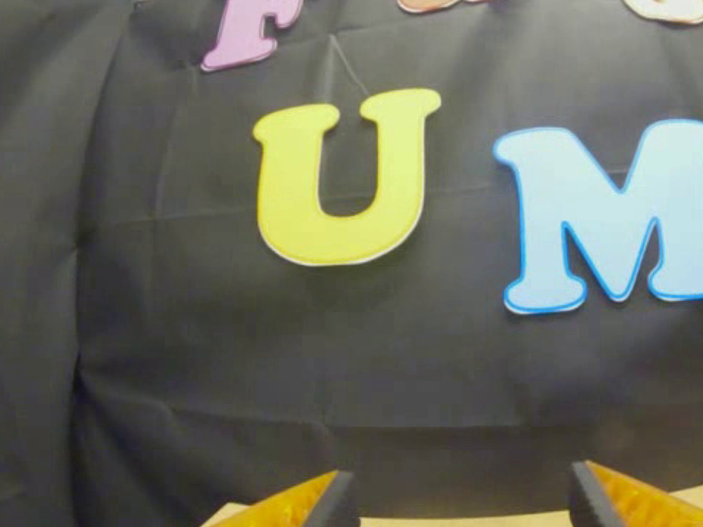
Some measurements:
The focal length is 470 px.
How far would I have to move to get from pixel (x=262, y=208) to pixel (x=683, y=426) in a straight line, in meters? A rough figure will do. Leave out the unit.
0.83

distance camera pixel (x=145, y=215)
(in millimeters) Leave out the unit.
903

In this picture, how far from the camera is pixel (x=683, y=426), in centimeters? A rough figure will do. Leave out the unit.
54

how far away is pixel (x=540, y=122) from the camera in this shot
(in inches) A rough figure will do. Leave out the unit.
26

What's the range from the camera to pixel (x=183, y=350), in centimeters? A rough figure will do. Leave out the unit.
82

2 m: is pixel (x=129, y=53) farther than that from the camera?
no

